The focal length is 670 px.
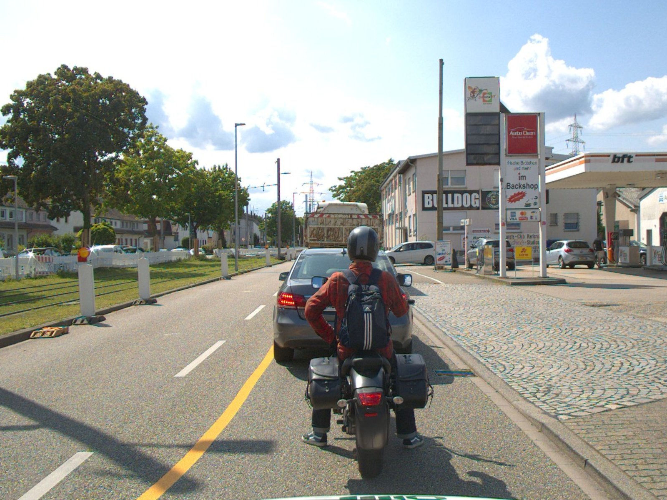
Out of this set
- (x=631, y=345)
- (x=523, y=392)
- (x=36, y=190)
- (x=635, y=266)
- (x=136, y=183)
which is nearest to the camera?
(x=523, y=392)

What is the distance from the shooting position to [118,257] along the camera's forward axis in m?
45.6

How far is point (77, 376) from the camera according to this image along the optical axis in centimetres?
823

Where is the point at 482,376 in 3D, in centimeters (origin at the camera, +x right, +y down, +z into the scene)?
(184, 148, 825)

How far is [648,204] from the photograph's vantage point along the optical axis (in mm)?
48096

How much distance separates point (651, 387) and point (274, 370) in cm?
432

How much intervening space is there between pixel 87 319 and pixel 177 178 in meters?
45.9

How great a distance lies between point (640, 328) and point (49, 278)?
2955 cm

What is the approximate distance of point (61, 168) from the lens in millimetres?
38030

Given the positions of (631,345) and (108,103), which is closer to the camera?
(631,345)

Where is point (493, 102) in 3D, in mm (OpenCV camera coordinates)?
(6078, -5331, 25269)

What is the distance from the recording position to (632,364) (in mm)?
8050

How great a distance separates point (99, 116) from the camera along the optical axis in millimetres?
39028

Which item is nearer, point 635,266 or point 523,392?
point 523,392

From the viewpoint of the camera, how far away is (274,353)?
962 centimetres

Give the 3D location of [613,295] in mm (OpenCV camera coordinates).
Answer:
(7672, 1182, 18170)

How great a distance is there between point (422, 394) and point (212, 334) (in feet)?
26.0

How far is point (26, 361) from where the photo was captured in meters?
9.64

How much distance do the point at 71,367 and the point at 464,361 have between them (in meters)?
5.25

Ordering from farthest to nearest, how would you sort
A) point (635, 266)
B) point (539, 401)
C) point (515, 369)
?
point (635, 266) > point (515, 369) > point (539, 401)

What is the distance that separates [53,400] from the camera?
7.04 metres

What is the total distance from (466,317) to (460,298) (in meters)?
4.39

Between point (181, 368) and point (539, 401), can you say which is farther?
point (181, 368)
